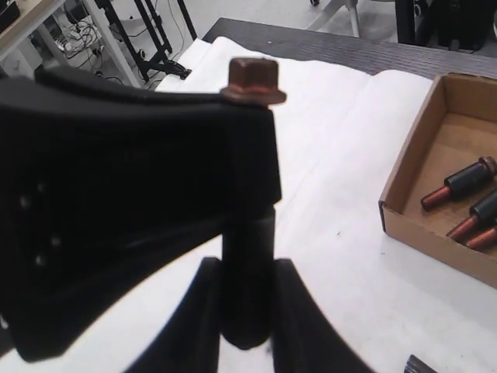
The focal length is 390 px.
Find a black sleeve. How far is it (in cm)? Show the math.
Location: (249, 287)
Endpoints: (244, 349), (251, 222)
Size in the image = √((251 - 244)² + (349 - 222)²) = 127 px
Physical size ≈ 3.8 cm
Distance from the camera = focal length · physical size / size in the image = 390 · 3.8 / 127 = 11.7 cm
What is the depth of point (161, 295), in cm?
41.2
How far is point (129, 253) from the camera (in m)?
0.082
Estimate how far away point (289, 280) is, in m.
0.107
